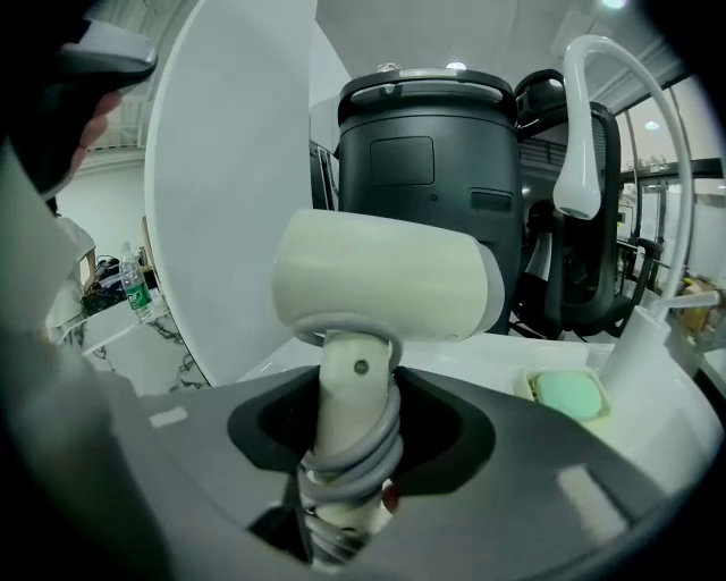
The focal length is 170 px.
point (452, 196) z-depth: 0.351 metres
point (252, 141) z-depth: 0.163 metres
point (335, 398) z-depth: 0.070 metres
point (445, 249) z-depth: 0.075 metres
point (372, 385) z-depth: 0.071 metres
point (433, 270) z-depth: 0.072 metres
